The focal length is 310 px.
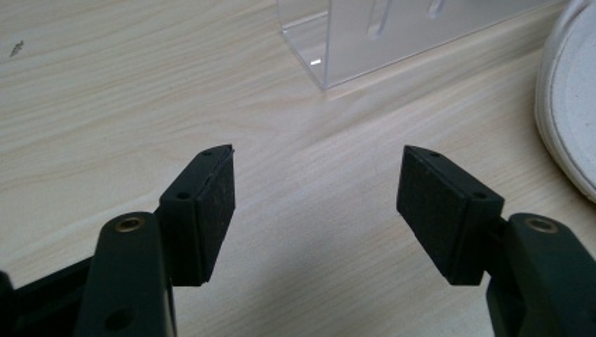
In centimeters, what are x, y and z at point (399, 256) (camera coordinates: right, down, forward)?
(4.5, 3.9, 13.5)

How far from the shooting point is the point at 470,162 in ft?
0.52

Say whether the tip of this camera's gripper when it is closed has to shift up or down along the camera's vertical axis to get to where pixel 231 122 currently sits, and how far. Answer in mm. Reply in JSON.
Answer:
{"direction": "up", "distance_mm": 28}

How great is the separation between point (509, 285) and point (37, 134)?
0.23 metres

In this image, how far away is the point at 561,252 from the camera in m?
0.06

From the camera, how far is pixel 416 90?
0.18 m

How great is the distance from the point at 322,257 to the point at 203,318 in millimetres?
56

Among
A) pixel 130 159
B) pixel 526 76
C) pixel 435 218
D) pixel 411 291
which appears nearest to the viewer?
pixel 435 218

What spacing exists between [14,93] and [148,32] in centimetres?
9.0

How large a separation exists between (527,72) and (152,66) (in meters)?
0.24

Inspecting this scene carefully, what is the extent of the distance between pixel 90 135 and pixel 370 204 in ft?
0.52

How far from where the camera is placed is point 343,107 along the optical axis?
177 millimetres

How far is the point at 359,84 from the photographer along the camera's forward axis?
0.18 m

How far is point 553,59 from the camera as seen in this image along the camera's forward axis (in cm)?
15.6

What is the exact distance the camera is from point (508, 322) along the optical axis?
0.212 feet

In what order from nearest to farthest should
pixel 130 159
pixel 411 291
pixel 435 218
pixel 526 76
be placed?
pixel 435 218 → pixel 411 291 → pixel 130 159 → pixel 526 76

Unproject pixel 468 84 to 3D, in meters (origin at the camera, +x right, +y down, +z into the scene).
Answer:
(0.104, -0.051, 0.184)

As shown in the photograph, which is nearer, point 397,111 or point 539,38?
point 397,111

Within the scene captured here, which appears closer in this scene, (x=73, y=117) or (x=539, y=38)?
(x=73, y=117)

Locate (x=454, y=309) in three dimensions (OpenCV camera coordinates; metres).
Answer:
(0.064, 0.058, 0.124)

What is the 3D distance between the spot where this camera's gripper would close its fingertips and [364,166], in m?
0.05

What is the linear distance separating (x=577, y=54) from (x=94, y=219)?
25.6 cm

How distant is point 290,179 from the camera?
6.12 inches

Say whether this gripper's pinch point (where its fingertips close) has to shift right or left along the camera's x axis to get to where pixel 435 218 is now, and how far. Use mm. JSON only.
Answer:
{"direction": "right", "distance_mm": 29}

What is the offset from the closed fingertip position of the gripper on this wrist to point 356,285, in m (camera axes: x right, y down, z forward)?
(0.015, 0.048, 0.018)

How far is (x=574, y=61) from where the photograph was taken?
156 mm
